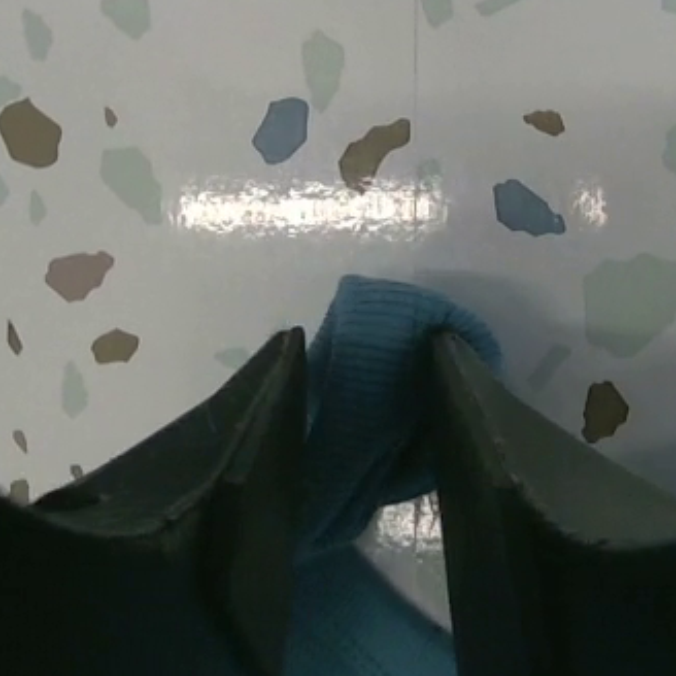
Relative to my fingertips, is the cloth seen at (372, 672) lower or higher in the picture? lower
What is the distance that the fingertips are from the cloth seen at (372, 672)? ~3.0 inches
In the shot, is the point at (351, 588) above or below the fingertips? below
